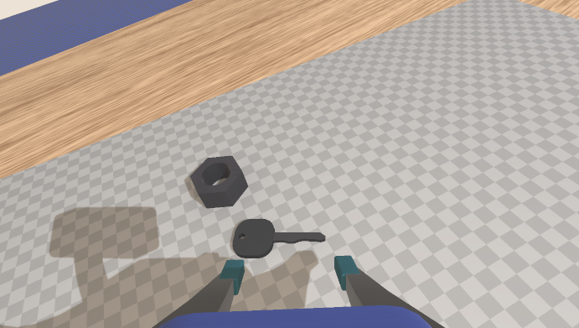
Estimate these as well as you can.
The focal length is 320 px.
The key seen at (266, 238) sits 191 millimetres from the camera.
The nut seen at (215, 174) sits 230 millimetres from the camera.
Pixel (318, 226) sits 195 millimetres from the camera.
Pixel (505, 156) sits 208 millimetres from the camera.
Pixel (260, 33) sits 394 millimetres from the camera.
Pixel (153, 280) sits 189 millimetres from the camera.
